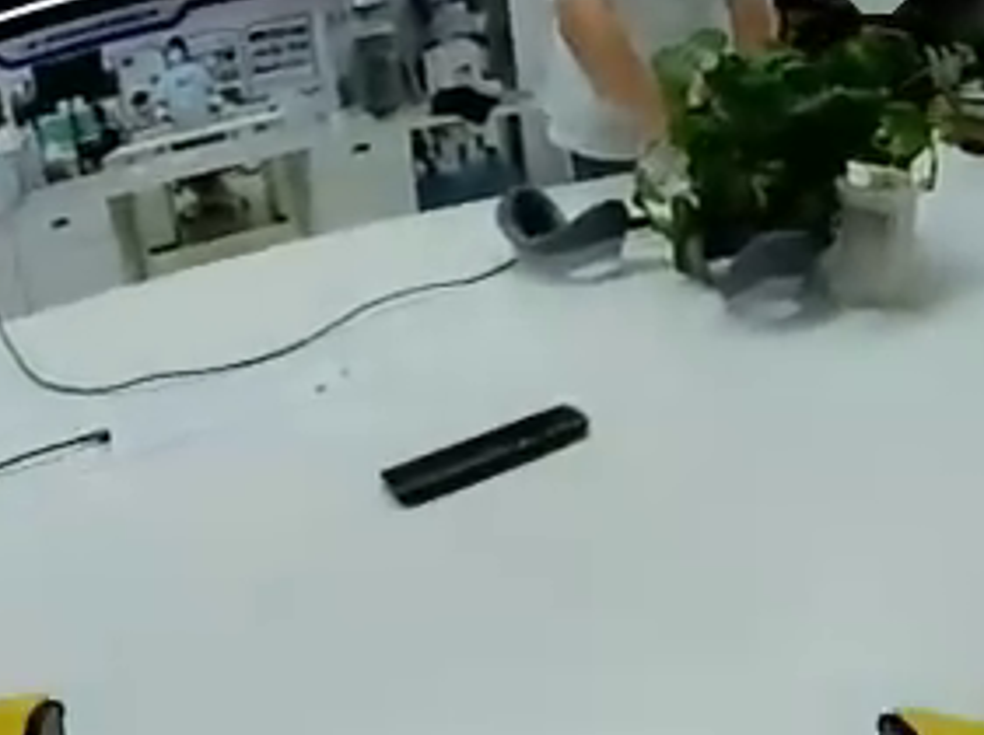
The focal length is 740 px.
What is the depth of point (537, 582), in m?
0.38
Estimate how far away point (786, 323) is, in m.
0.64
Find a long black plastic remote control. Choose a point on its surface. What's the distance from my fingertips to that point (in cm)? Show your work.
Where the fingertips would meet: at (465, 632), depth ≈ 12.4 cm
Long black plastic remote control: at (428, 477), depth ≈ 47.9 cm
Forward = object depth - fingertip depth = 47.9 - 12.4 = 35.5 cm
Right of the fingertips ≈ -3.1 cm
Down from the fingertips ≈ 3.5 cm
Total distance = √(forward² + right² + down²) = √(35.5² + (-3.1)² + 3.5²) = 35.8 cm
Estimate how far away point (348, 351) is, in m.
0.71
